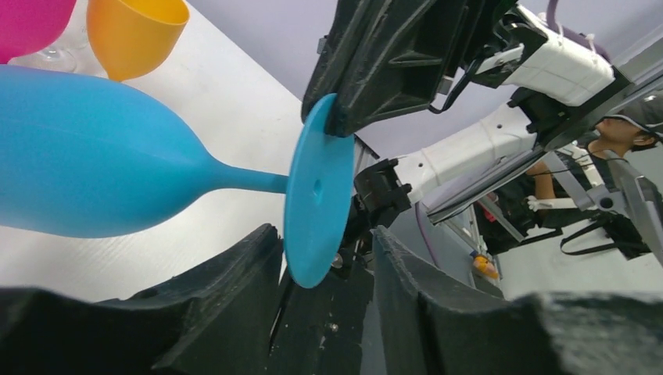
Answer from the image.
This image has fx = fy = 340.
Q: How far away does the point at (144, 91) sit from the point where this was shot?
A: 478mm
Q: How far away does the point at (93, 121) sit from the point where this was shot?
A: 105mm
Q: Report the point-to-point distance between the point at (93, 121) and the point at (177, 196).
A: 34mm
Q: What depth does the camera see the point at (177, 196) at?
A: 119mm
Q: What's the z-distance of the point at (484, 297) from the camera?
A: 74mm
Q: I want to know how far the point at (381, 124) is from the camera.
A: 792mm
